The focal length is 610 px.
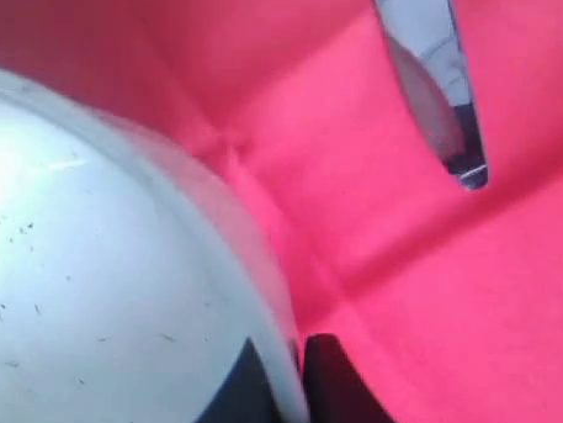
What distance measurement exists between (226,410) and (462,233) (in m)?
0.09

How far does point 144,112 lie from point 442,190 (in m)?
0.09

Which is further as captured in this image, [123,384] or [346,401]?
[123,384]

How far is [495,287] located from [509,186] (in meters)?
0.03

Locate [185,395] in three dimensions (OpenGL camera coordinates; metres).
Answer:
(-0.023, -0.043, -0.143)

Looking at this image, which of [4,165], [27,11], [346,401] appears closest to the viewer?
[346,401]

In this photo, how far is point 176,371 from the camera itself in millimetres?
144

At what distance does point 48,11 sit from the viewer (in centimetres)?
18.7

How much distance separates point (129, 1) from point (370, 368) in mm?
128

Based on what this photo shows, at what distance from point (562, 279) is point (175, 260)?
9.6cm

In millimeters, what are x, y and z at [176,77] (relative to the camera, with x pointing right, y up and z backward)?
(-30, 39, -178)

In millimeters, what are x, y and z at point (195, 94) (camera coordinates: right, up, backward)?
(-25, 34, -177)

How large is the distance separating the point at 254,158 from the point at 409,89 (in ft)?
0.16

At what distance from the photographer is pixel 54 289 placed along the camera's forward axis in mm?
146

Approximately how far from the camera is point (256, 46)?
0.17 meters

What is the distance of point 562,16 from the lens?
0.446 feet

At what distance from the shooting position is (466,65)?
147 mm

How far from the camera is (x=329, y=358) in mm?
104

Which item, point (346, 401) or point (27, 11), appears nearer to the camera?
point (346, 401)

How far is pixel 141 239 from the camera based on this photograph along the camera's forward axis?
139 millimetres

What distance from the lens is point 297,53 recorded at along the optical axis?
162 mm

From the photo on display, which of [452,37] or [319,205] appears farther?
[319,205]

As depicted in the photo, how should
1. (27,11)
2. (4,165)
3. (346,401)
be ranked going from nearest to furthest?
(346,401)
(4,165)
(27,11)
